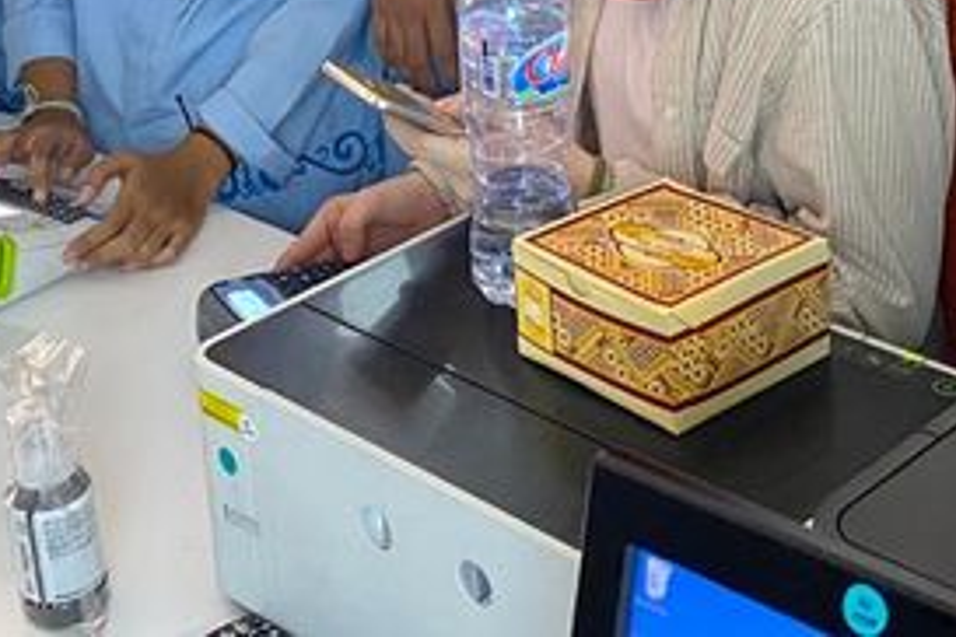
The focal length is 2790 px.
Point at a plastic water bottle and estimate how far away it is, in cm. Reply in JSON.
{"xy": [513, 96], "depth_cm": 170.6}
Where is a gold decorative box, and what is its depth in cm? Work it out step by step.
Position in the image: (674, 302)
Endpoints: (516, 292), (828, 309)
Apparent size = √((828 - 516)² + (309 - 292)²) = 312 px
True size ≈ 16.0 cm
Distance from the camera = focal length × true size / apparent size = 2790 × 16.0 / 312 = 143.1 cm
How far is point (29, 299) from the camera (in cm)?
199.9
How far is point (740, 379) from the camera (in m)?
1.426
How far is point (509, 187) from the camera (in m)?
1.607
